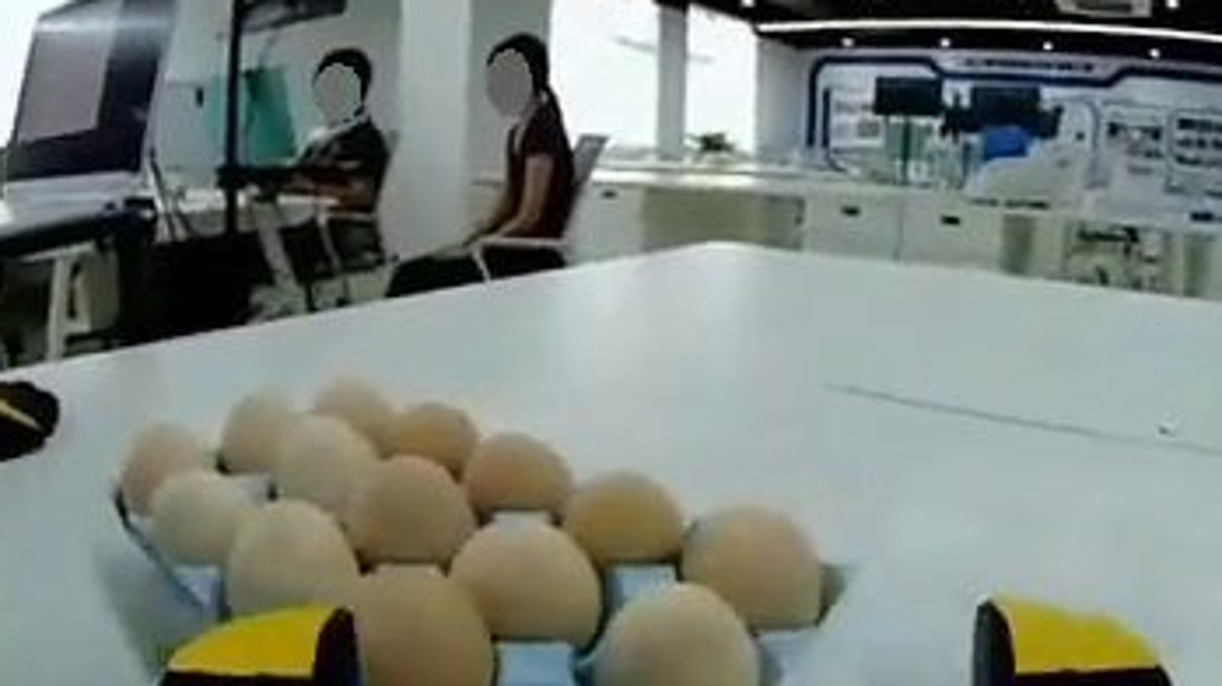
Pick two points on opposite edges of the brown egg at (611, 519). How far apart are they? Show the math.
Physical span ≈ 3.6 cm
Endpoints: (565, 519), (684, 519)
Span in the image = 684 - 565 = 119 px
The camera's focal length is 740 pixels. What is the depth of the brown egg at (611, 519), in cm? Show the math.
Depth = focal length * physical span / span in the image = 740 * 3.6 / 119 = 22.4 cm
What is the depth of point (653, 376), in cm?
51.8
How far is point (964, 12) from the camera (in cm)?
570.0
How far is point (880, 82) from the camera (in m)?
5.667
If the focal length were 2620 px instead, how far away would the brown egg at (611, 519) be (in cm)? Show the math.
Depth = focal length * physical span / span in the image = 2620 * 3.6 / 119 = 79.3 cm
